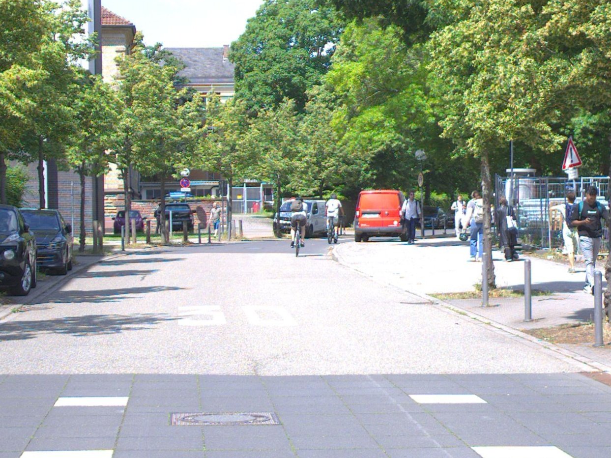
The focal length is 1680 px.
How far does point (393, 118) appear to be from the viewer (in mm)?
67796

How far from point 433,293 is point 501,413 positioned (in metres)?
16.0

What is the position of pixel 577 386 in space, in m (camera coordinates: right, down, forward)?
(2.38, 1.37, 14.69)

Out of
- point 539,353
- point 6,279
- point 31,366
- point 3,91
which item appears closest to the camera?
point 31,366

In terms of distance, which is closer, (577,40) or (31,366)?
(31,366)

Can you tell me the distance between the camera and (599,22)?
1790 cm

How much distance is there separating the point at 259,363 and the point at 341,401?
9.69ft

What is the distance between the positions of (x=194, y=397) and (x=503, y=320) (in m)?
9.48

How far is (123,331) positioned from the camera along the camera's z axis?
65.8 ft

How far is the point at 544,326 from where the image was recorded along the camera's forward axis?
2122cm

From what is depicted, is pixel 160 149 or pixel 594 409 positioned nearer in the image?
pixel 594 409

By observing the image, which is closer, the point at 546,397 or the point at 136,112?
the point at 546,397

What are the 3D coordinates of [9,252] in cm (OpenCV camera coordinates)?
(-500, 39, 2852)

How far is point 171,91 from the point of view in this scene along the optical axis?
64.3m

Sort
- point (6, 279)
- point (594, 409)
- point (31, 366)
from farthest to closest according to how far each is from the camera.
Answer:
point (6, 279) > point (31, 366) > point (594, 409)

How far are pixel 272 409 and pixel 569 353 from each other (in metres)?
5.65

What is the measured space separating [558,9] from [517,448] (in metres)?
9.87

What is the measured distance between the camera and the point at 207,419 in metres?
12.4

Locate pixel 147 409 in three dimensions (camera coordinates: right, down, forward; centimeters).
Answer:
(-122, 138, 1299)

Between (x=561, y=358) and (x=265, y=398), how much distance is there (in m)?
4.62

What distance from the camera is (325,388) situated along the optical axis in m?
14.5

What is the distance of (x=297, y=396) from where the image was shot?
13.8 meters

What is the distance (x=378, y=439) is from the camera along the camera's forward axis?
11338 millimetres
